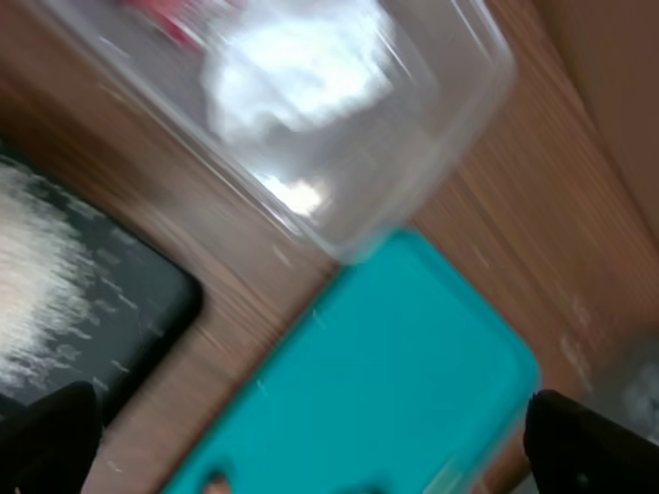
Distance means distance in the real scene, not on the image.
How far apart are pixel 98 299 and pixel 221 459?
0.18 metres

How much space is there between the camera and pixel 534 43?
43.9cm

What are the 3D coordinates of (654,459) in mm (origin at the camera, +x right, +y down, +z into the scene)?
(47, 31, 65)

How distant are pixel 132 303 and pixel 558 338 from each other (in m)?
0.48

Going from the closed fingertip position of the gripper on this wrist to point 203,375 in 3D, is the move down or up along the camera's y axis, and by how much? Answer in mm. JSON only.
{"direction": "down", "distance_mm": 75}

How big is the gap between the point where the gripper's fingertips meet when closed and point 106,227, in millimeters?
273

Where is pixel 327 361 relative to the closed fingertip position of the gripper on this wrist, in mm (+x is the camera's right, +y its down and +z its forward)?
(2, 73, 324)

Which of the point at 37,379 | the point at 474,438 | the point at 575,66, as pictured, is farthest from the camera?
the point at 474,438

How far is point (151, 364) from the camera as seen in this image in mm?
349

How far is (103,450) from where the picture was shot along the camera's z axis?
1.156 feet

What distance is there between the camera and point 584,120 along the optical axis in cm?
48.8

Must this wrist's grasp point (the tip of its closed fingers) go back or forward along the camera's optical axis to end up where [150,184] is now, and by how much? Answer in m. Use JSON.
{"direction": "forward", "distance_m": 0.228}

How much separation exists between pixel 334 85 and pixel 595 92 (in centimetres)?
29.7

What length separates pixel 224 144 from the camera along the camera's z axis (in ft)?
1.10

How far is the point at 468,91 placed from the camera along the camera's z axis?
364 millimetres

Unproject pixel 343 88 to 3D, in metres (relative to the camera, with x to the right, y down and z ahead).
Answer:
(0.011, -0.123, 0.346)

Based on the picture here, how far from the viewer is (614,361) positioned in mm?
596

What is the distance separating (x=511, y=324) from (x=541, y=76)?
0.27 m

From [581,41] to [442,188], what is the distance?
0.19 metres

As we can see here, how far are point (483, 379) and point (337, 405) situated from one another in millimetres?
184

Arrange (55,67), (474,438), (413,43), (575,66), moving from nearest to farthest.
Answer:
(55,67) → (413,43) → (575,66) → (474,438)

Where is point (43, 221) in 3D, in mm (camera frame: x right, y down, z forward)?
(-196, -17, 297)

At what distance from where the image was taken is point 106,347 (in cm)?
33.3

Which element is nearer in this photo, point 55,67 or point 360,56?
point 55,67

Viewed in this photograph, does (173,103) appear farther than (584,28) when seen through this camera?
No

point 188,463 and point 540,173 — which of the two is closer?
point 188,463

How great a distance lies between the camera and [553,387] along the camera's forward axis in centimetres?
56.9
